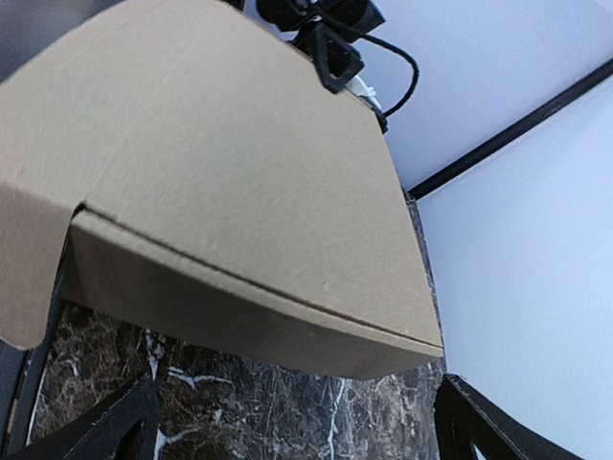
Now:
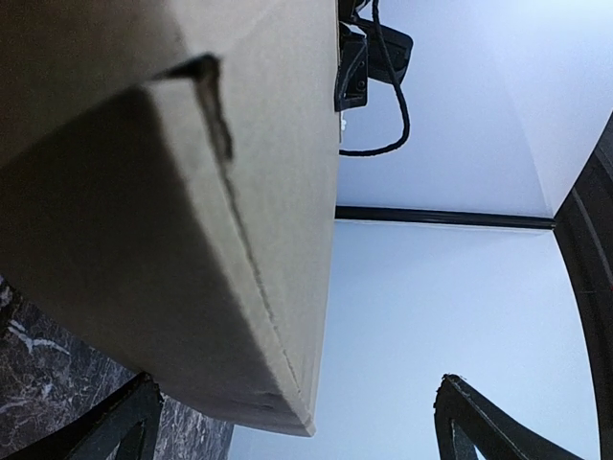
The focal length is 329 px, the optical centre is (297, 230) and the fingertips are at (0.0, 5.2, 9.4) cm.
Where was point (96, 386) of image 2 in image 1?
[268, 404]
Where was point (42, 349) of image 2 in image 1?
[204, 383]
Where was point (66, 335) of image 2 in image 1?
[223, 368]
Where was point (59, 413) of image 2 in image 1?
[236, 433]
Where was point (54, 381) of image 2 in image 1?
[223, 407]
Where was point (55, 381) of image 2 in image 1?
[224, 407]
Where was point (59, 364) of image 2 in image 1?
[224, 392]
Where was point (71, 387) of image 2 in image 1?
[241, 409]
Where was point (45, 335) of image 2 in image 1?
[203, 372]
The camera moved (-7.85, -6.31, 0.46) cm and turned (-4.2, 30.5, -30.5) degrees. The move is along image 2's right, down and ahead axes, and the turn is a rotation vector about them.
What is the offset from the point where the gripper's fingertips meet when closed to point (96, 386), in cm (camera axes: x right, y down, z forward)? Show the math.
In image 1: (268, 404)
Lens distortion: too large to triangulate
Depth ≈ 24.6 cm
Right of the camera ≈ -19.0 cm
Down from the camera ≈ 14.7 cm
Offset = (right, down, depth) − fingertips = (-19.0, 14.7, 24.6) − (0.0, 5.2, 9.4) = (-19.0, 9.5, 15.2) cm
Would the fingertips close on that exact spot? no
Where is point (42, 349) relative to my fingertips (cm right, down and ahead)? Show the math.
In image 1: (204, 383)
Lens distortion: too large to triangulate
Depth ≈ 18.9 cm
Right of the camera ≈ -19.7 cm
Down from the camera ≈ 9.1 cm
Offset = (right, down, depth) − fingertips = (-19.7, 9.1, 18.9) − (0.0, 5.2, 9.4) = (-19.7, 3.9, 9.5) cm
Would the fingertips close on that exact spot? no
